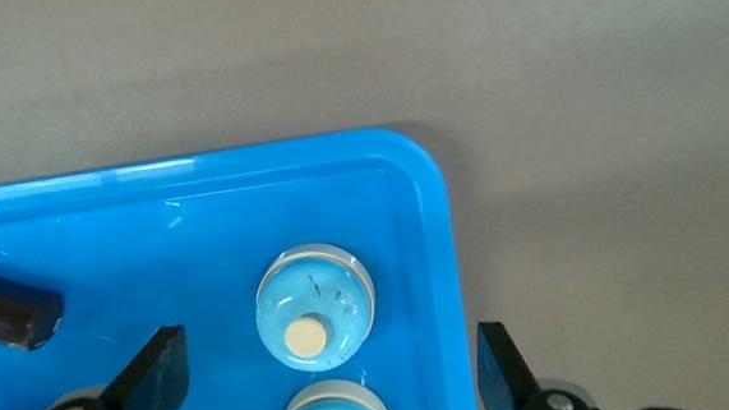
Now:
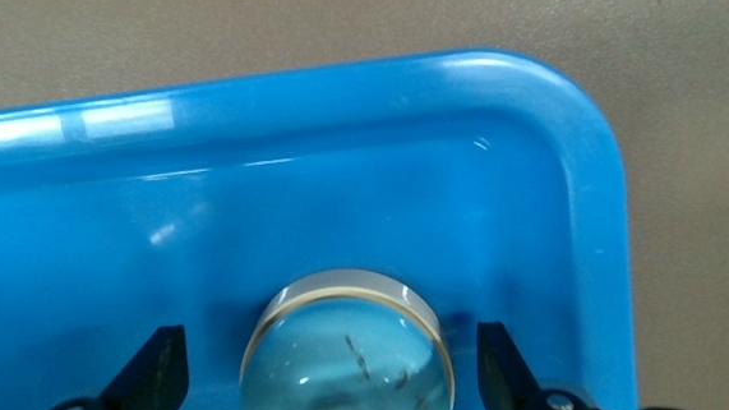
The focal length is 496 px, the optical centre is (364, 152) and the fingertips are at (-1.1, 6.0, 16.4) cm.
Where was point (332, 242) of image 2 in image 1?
[305, 227]
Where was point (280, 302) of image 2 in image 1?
[278, 260]
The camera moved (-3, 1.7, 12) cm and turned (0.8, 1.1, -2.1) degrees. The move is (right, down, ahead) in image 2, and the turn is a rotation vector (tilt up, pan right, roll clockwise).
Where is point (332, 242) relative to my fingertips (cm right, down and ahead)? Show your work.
Match in image 1: (305, 227)
Lens distortion: small
With the camera's turn undone = (305, 227) rotated by (-0.8, -1.1, 2.1) degrees = (292, 232)
Shift in x = 292 - 332 = -40 px
Pixels from centre = 292 - 364 = -72 px
Depth = (focal length * move right - pixels from centre * move ahead) / shift = (496 * (-3) - (-72) * 12) / (-40) = (-1488 - (-864)) / (-40) = -624 / (-40) = 15.6 cm
Right of the camera = (x - centre x) * depth / focal length = (332 - 364) * 15.6 / 496 = -1.0 cm
Down from the camera = (y - centre y) * depth / focal length = (242 - 152) * 15.6 / 496 = 2.8 cm
Offset = (right, down, depth) - fingertips = (-1.0, 2.8, 15.6) - (-1.1, 6.0, 16.4) = (0.1, -3.2, -0.8) cm
Between the fingers? no
